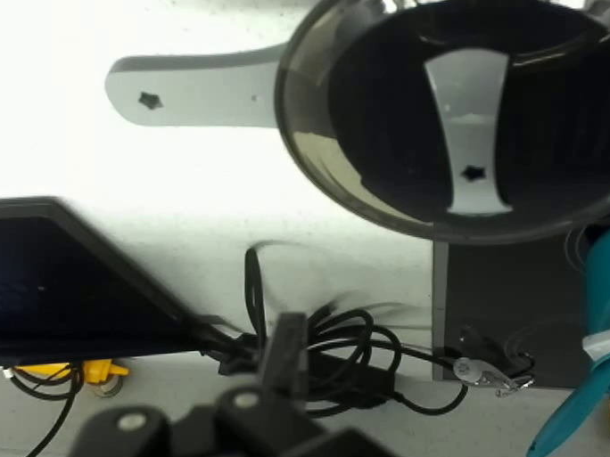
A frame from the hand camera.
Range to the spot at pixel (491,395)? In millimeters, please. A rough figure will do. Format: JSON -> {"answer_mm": 692}
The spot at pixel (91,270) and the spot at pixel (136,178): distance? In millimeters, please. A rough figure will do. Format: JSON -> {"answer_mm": 117}
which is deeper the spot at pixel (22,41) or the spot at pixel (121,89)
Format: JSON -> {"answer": "spot at pixel (22,41)"}
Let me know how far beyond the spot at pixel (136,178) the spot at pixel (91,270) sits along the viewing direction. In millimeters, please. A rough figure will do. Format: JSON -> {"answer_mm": 83}
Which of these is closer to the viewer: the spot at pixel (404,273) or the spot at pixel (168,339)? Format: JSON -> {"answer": "spot at pixel (404,273)"}
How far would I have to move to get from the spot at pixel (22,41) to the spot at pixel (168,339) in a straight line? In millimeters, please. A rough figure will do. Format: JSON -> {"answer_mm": 309}
